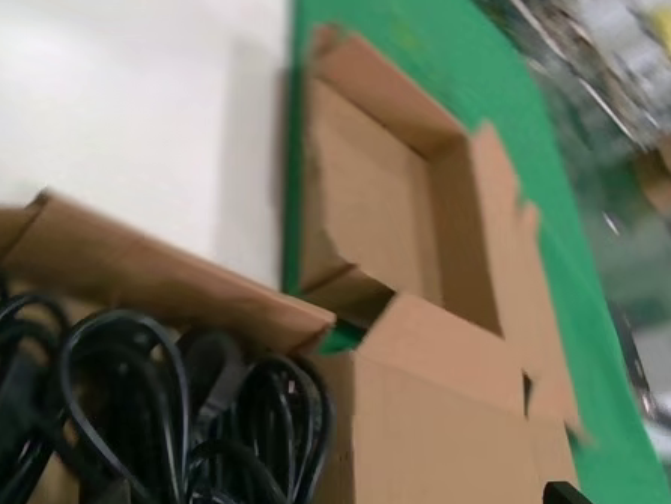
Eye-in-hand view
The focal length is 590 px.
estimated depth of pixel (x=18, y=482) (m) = 0.214
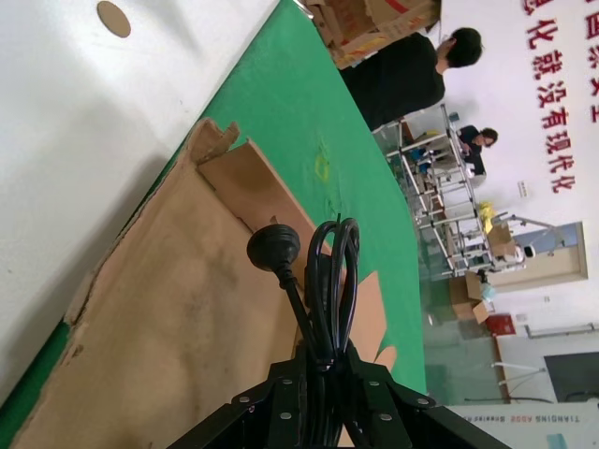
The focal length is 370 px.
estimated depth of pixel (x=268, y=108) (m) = 0.416
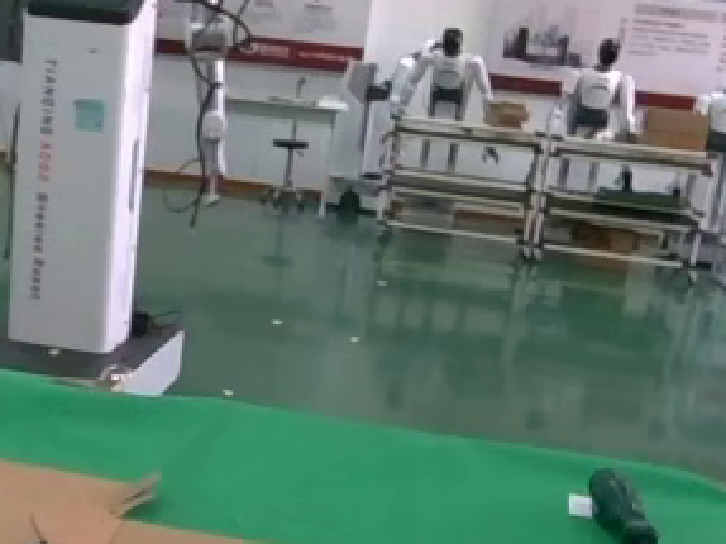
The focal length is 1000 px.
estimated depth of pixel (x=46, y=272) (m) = 2.508
